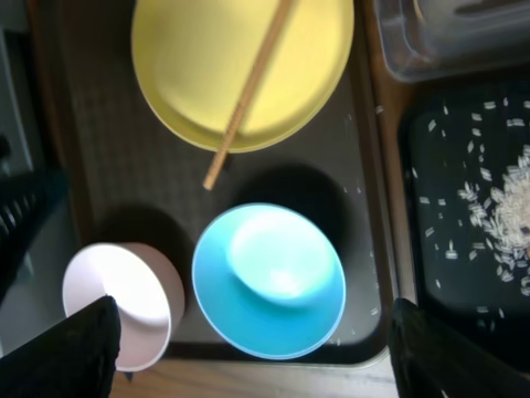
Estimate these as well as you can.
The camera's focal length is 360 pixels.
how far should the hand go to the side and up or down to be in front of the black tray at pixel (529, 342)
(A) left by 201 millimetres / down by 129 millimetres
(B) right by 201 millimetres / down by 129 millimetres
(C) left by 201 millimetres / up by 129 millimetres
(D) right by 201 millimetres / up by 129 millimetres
(B) right by 201 millimetres / down by 129 millimetres
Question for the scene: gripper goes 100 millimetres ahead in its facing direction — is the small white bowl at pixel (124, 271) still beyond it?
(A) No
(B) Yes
(B) Yes
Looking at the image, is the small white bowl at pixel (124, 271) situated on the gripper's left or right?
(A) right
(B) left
(B) left
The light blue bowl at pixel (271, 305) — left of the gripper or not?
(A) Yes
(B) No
(B) No
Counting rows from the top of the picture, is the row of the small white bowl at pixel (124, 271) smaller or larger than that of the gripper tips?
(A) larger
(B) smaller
(B) smaller
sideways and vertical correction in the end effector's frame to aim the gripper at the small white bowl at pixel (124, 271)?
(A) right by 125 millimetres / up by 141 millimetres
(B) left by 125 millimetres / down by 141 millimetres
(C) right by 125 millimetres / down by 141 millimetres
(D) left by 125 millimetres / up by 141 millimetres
(B) left by 125 millimetres / down by 141 millimetres
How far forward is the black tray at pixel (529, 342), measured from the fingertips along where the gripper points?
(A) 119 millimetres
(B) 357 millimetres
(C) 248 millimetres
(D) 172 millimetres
(A) 119 millimetres
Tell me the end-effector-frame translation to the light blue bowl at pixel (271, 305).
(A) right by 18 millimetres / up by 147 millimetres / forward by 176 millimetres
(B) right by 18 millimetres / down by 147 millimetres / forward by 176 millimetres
(B) right by 18 millimetres / down by 147 millimetres / forward by 176 millimetres
